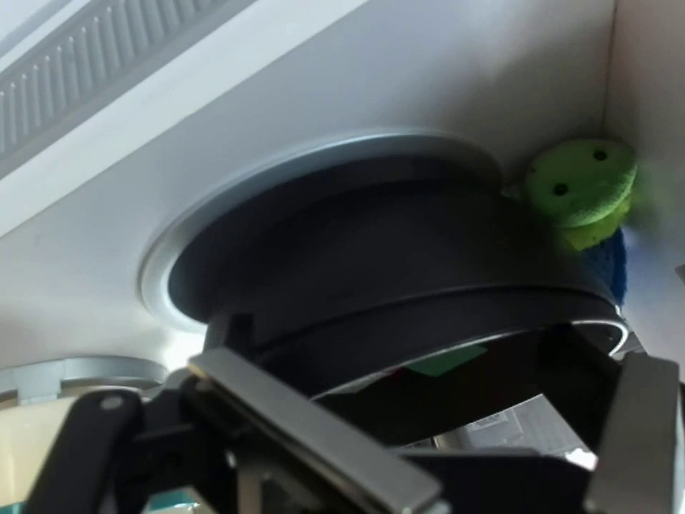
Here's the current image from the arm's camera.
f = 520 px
What's the z-distance of the spot at <260, 349> from the camera (millimetres)? Just the number.
Answer:
143
How much distance separates the camera from the spot at <653, 422> (millimetres)? Just the number.
Answer:
99
Give the depth of the spot at <456, 63> relative to the camera. Use millimetres. Just the number.
Answer:
147
How far apart, point to point, are the spot at <653, 422> and the spot at <83, 451> (millimetres)? Just the number.
Answer:
100
How far does the spot at <369, 142> lie from the point of view of this shot (millimetres)? Just the number.
Answer:
163
